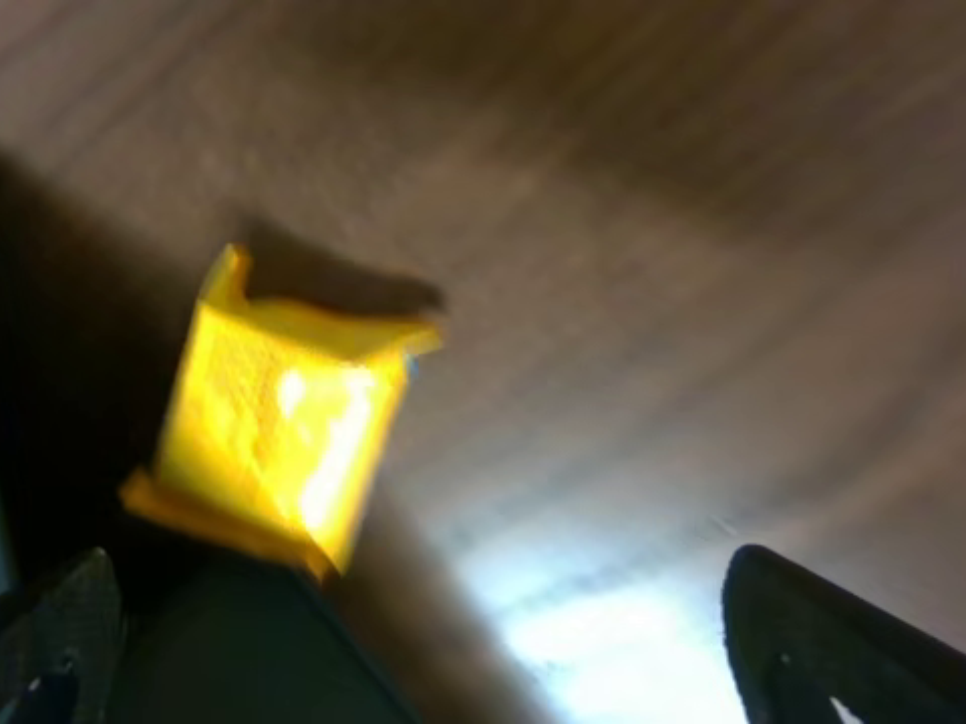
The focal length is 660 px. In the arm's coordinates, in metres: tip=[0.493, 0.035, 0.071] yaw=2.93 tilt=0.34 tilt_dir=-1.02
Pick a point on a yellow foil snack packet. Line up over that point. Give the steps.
Yellow foil snack packet: at (294, 371)
Going straight down, the gripper lands at: (485, 438)
Error right in the image ≈ -0.039 m
Error up in the image ≈ 0.021 m
Image right, in the arm's axes = (cos(yaw), sin(yaw)) = (cos(2.93), sin(2.93)) = (-0.978, 0.210)
Image up, in the arm's axes = (-sin(yaw), cos(yaw)) = (-0.210, -0.978)
Move = error right × image right + error up × image up = -0.039 × (-0.978, 0.210) + 0.021 × (-0.210, -0.978) = (0.034, -0.029) m
Goal = tip + move = (0.493, 0.035) + (0.034, -0.029) = (0.527, 0.006) m
Distance to move = √(0.034² + (-0.029)²) = 0.045 m
Lined up to begin with (within 0.02 m)? 0.045 ≥ 0.02, so no
